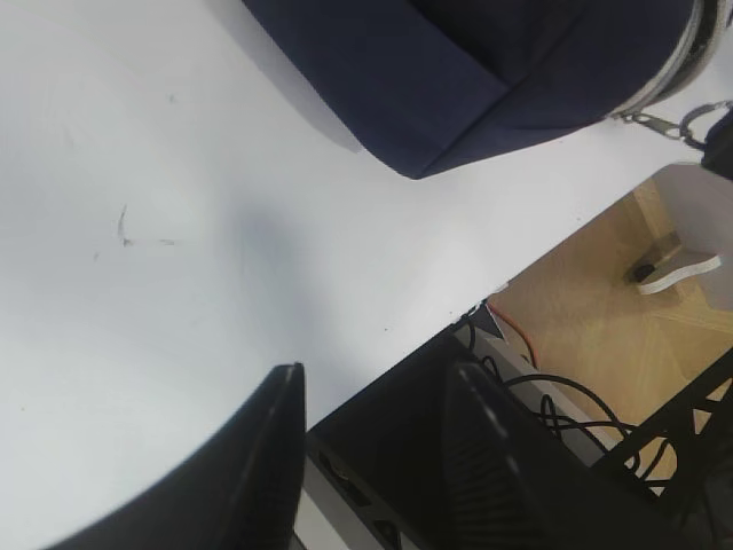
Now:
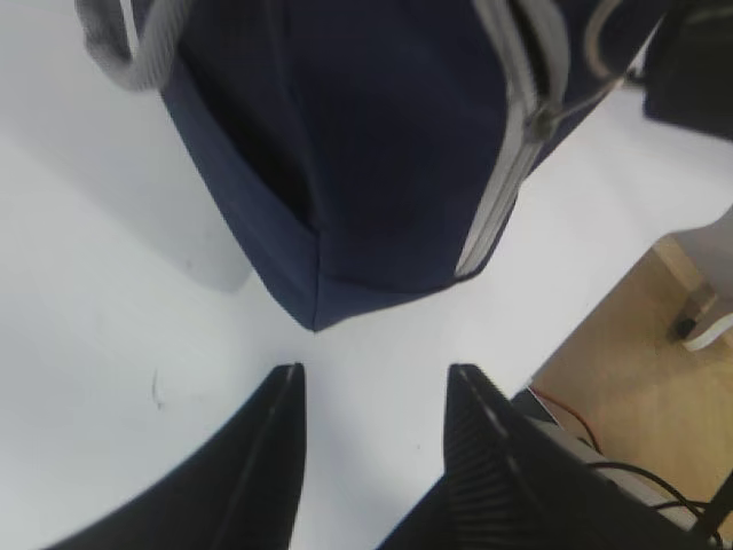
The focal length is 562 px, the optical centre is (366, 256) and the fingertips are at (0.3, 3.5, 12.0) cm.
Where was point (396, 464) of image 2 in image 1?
[361, 342]
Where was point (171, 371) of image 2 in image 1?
[141, 209]
